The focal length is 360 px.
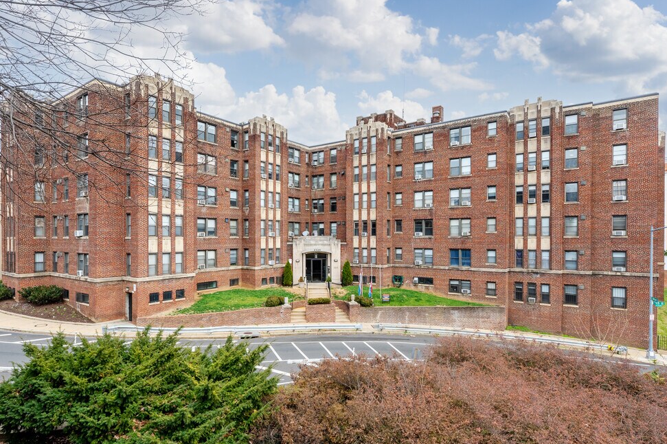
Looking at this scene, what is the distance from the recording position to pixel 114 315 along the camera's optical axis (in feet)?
83.2

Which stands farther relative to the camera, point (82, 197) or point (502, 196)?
point (502, 196)

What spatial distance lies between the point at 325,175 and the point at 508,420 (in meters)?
36.7

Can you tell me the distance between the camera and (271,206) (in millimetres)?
36255

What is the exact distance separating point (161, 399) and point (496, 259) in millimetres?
30704

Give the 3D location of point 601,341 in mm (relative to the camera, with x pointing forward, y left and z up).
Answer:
(25611, -18959, -8438)

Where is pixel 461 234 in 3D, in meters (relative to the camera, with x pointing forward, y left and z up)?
(33.38, -11.90, -1.18)

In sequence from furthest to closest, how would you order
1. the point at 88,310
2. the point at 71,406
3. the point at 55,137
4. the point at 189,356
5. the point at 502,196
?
the point at 502,196 > the point at 88,310 > the point at 189,356 > the point at 71,406 > the point at 55,137

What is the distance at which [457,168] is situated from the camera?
34.0 m

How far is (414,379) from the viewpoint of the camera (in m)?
8.50

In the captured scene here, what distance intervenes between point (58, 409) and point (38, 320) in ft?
81.8

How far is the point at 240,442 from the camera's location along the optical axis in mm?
7000

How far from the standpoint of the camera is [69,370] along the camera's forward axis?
7050mm

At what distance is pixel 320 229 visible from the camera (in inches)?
1681

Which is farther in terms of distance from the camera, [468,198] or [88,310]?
[468,198]

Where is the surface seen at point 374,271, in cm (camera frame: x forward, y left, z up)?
(3642, -418, -499)

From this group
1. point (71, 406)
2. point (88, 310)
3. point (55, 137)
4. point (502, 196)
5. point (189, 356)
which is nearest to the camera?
point (55, 137)

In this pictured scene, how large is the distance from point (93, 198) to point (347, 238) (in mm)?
22965

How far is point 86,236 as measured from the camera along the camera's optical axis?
2607cm

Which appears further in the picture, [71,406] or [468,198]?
[468,198]

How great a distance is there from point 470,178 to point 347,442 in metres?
30.2

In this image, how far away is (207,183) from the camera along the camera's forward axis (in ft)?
104

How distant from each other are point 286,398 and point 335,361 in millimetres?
1973
